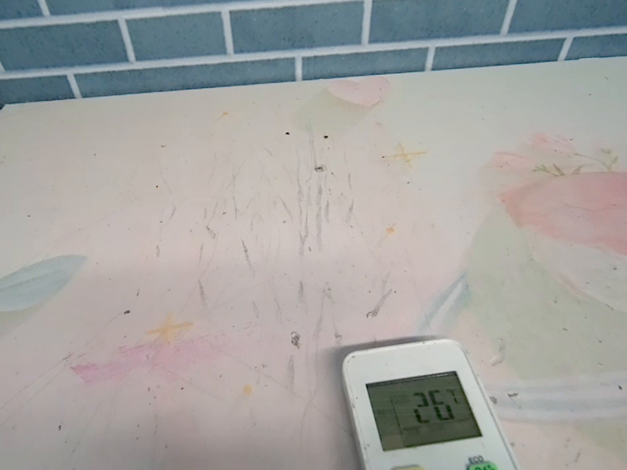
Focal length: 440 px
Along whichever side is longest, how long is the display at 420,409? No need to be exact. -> ~4 cm
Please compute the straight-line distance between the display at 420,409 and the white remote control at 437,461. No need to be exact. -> ~2 cm
